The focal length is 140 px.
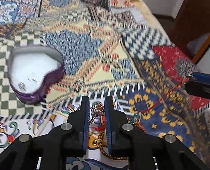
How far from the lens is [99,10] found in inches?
17.01

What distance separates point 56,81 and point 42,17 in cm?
29.3

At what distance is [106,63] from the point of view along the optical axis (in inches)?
9.20

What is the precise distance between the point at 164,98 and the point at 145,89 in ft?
0.13

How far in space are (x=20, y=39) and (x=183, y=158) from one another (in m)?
0.32

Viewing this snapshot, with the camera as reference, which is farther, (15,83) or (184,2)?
(184,2)

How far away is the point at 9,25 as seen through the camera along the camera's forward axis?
0.30 m

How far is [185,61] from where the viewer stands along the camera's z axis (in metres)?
0.35

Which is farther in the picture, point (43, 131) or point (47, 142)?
point (43, 131)

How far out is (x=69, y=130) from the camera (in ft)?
0.26

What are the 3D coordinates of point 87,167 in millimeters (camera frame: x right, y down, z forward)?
(-17, 90, 129)

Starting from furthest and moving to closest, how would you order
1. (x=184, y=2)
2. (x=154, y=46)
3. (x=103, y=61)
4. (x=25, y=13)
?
(x=184, y=2) → (x=25, y=13) → (x=154, y=46) → (x=103, y=61)

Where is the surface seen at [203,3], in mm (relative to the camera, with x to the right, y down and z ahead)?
(1341, -1004, 1249)

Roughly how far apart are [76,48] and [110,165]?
22.8 centimetres

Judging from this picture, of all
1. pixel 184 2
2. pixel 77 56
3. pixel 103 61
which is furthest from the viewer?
pixel 184 2

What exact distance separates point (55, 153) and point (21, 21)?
429 millimetres

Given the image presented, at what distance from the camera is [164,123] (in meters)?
0.18

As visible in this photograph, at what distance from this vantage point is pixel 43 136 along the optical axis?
0.253 feet

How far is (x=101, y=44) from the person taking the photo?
0.27 meters

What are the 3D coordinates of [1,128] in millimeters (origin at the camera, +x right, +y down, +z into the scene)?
(-148, 71, 155)

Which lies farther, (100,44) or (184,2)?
(184,2)

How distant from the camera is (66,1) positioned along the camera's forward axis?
50.8cm

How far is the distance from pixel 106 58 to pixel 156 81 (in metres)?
0.10
